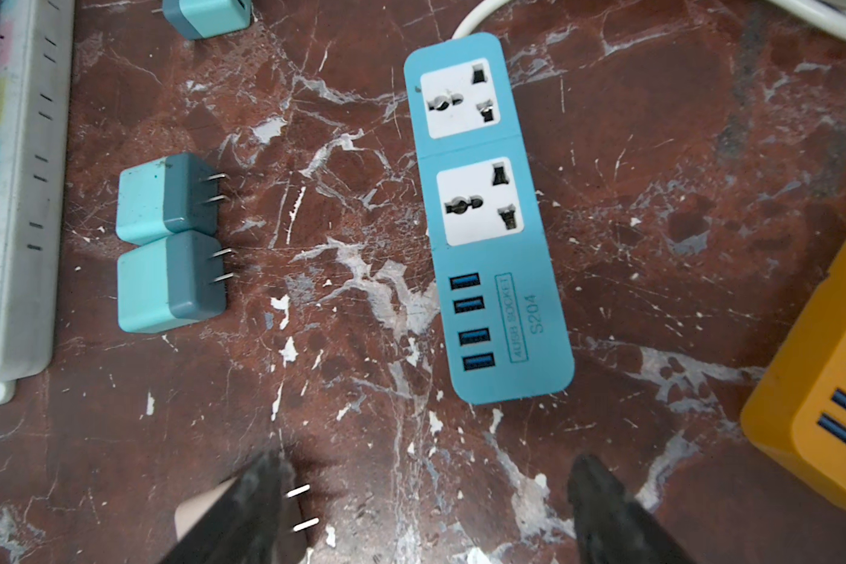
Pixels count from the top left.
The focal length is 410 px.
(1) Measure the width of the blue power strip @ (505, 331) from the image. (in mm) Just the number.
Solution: 49
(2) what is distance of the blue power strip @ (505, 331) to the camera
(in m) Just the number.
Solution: 0.167
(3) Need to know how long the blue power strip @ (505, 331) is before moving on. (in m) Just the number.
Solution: 0.158
